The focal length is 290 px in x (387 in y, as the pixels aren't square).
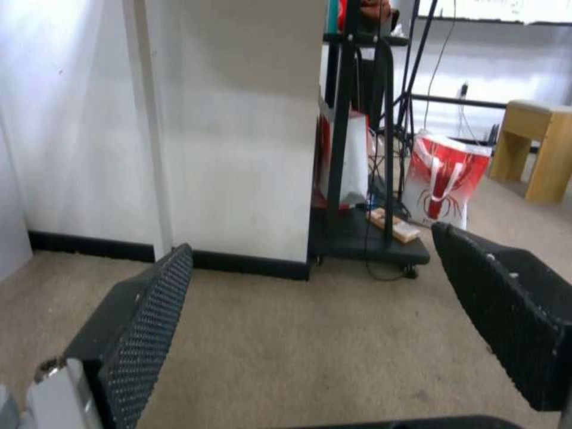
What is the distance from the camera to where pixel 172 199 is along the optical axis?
873mm

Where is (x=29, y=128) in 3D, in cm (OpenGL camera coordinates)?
(-75.0, 20.1, -83.0)

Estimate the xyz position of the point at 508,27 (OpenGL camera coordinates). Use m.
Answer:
(1.916, 1.258, -2.480)

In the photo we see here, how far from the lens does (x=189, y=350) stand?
695mm

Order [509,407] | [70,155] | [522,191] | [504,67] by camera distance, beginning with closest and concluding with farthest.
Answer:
[509,407] < [70,155] < [522,191] < [504,67]

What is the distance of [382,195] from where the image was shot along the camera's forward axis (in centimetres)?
127.6

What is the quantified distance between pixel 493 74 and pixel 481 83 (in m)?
0.107

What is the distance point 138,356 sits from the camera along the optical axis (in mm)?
79

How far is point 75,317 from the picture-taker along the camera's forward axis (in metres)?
0.747

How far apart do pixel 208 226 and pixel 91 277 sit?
0.373 metres

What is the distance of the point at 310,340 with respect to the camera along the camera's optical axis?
0.744 meters

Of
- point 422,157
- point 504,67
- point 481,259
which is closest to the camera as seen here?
point 481,259

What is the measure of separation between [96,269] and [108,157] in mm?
270

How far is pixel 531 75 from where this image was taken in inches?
101.93

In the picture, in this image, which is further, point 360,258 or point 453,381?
point 360,258

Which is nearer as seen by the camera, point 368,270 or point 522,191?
point 368,270

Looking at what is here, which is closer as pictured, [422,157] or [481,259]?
[481,259]

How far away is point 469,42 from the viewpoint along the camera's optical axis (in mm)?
2536

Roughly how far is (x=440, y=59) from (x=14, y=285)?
117.61 inches

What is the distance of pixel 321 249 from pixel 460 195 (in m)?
0.659

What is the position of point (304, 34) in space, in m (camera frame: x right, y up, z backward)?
(0.044, 0.347, -0.717)

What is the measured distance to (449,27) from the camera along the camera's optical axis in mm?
2497

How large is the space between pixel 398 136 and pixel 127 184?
4.895 ft
